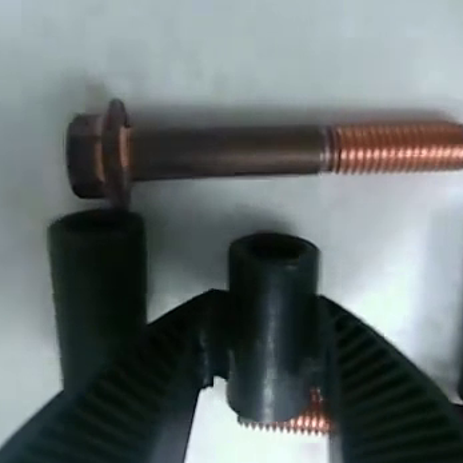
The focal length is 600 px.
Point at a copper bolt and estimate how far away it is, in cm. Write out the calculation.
Location: (270, 150)
Edges: (65, 149), (451, 170)
Span in pixels = √((451 - 65)² + (170 - 149)²) = 387 px
Physical span ≈ 8.4 cm
Depth = focal length · physical span / span in pixels = 600 · 8.4 / 387 = 13.0 cm
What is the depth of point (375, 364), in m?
0.110
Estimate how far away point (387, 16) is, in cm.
12.9
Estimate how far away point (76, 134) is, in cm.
12.6
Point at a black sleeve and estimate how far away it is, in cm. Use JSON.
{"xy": [272, 342], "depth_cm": 12.5}
